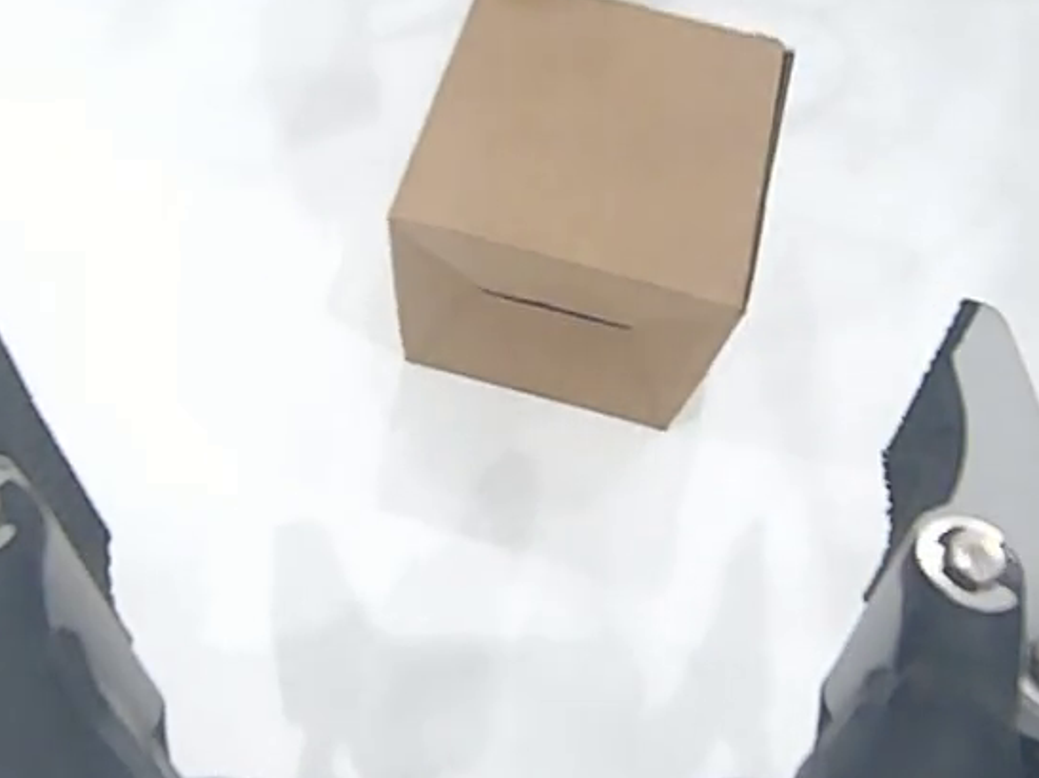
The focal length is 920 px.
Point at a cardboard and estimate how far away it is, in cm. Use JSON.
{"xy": [588, 170], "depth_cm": 21.1}
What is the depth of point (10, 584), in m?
0.08
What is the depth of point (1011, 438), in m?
0.10
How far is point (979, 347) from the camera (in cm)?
10.7
